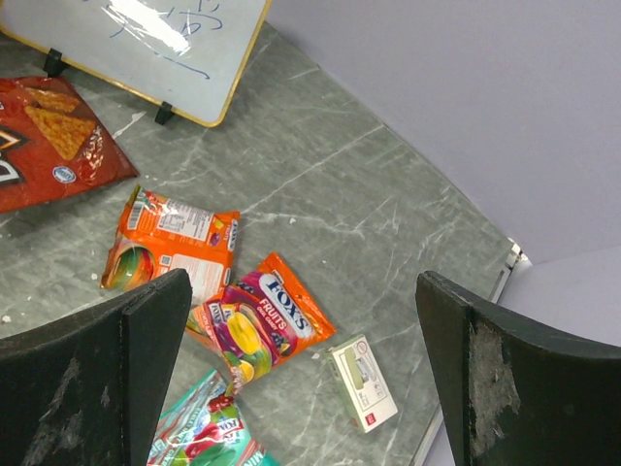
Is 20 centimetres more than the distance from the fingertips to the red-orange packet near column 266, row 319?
no
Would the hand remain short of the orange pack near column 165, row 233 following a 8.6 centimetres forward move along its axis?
yes
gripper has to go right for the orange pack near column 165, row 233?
no
